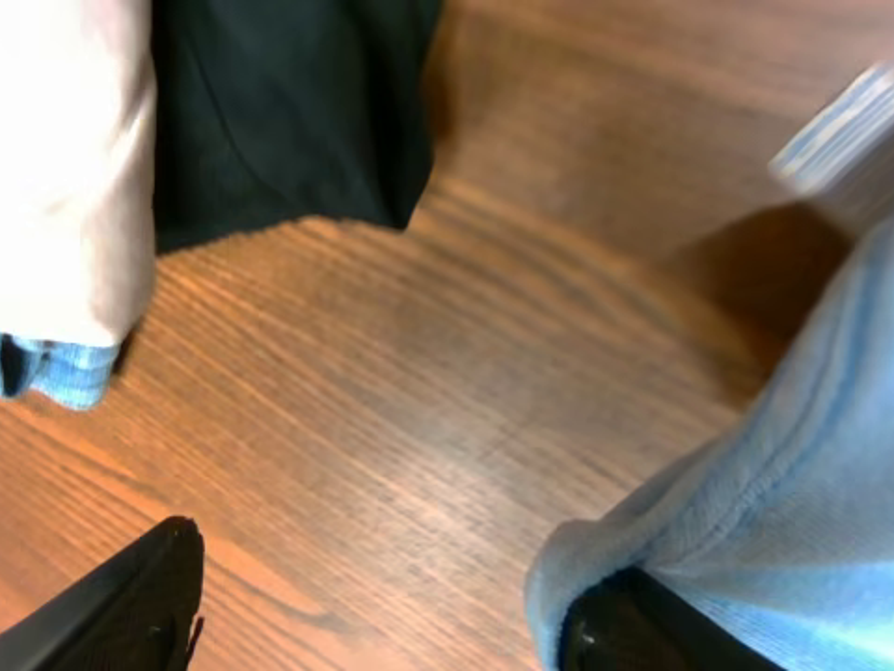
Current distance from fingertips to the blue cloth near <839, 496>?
10.1cm

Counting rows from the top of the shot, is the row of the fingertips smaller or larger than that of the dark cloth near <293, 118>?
larger

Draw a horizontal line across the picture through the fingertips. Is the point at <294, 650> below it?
yes

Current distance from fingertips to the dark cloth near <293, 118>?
8.2cm

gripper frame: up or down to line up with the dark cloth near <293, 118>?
up

